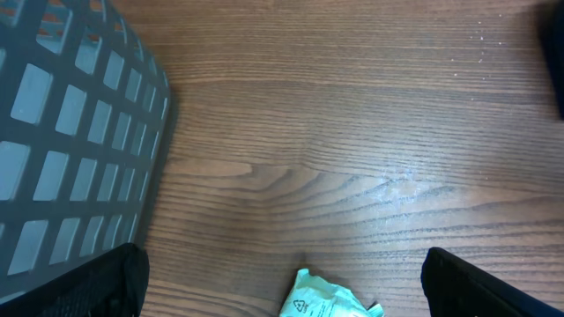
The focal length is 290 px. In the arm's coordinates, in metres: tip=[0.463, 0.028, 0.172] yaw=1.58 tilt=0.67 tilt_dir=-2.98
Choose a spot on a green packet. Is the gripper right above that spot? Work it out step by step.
Green packet: pixel (318, 298)
Going straight down, the gripper lands at: (303, 233)
Offset right in the image ≈ 0.013 m
Offset up in the image ≈ -0.051 m
Image right, in the arm's axes = (cos(yaw), sin(yaw)) = (cos(1.58), sin(1.58)) = (-0.009, 1.000)
Image up, in the arm's axes = (-sin(yaw), cos(yaw)) = (-1.000, -0.009)
Move = offset right × image right + offset up × image up = 0.013 × (-0.009, 1.000) + (-0.051) × (-1.000, -0.009) = (0.051, 0.013) m
New position = tip + move = (0.463, 0.028) + (0.051, 0.013) = (0.514, 0.041) m
Distance to move = √(0.051² + 0.013²) = 0.053 m
Lined up (within 0.02 m)? 0.053 ≥ 0.02, so no
